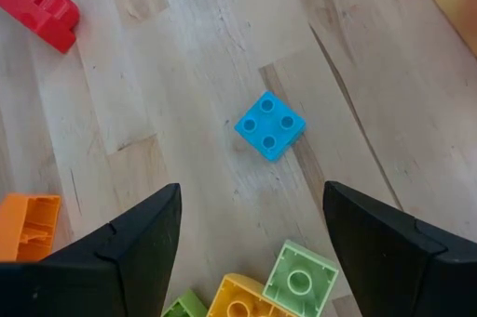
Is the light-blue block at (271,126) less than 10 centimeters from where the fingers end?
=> Yes
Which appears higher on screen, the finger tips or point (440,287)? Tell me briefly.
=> The finger tips are higher in the photo.
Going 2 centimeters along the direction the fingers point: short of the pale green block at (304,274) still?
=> Yes
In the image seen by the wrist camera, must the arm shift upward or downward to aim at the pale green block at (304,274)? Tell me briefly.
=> Direction: down.
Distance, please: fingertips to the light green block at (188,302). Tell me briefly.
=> roughly 11.3 centimeters
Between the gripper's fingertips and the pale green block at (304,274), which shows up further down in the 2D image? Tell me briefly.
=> The pale green block at (304,274) is further down in the 2D image.
